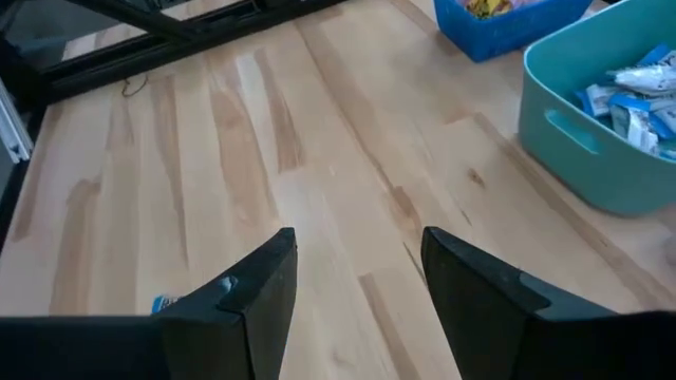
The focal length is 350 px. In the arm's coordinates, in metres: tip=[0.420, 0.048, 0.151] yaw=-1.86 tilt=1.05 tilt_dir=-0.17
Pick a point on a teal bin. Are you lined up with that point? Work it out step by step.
Teal bin: at (618, 177)
Going straight down, the gripper lands at: (401, 358)
Gap right in the image ≈ 0.155 m
Gap up in the image ≈ 0.091 m
Image right, in the arm's axes = (cos(yaw), sin(yaw)) = (cos(-1.86), sin(-1.86)) = (-0.285, -0.958)
Image up, in the arm's axes = (-sin(yaw), cos(yaw)) = (0.958, -0.285)
Move = gap right · image right + gap up · image up = 0.155 · (-0.285, -0.958) + 0.091 · (0.958, -0.285) = (0.043, -0.174) m
Target = tip + move = (0.420, 0.048) + (0.043, -0.174) = (0.463, -0.126) m
Distance to move = √(0.043² + (-0.174)²) = 0.179 m
Lined up (within 0.02 m)? 0.179 ≥ 0.02, so no
